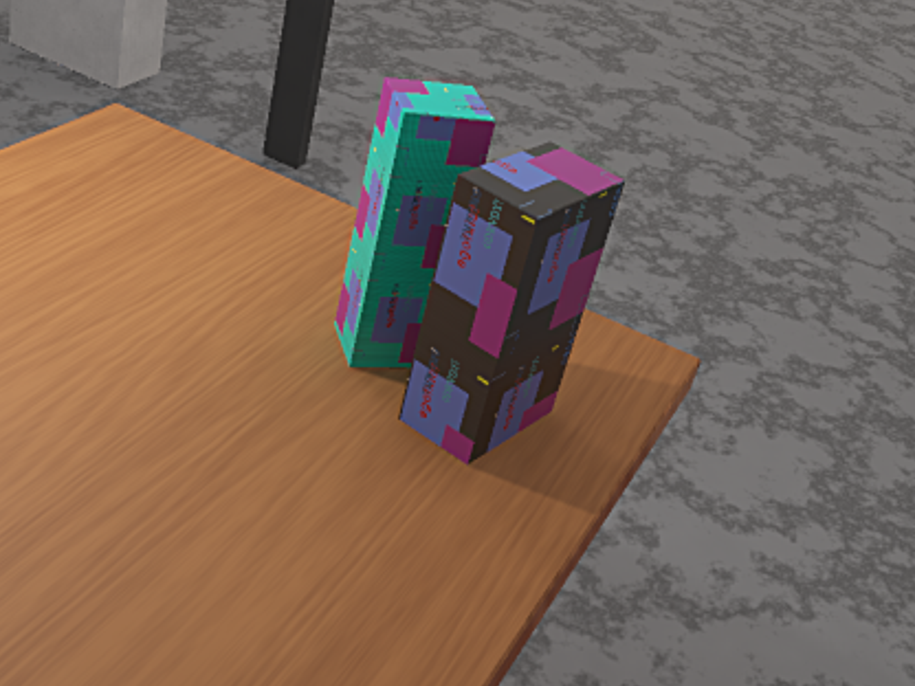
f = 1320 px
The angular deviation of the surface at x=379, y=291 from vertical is 0 deg.
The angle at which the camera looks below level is 32 deg.
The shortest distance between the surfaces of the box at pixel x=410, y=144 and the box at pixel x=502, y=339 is 23 millimetres.
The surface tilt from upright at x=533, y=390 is 0 deg.
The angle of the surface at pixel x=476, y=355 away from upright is 0 deg.
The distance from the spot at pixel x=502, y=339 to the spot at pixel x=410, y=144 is 132 millimetres.
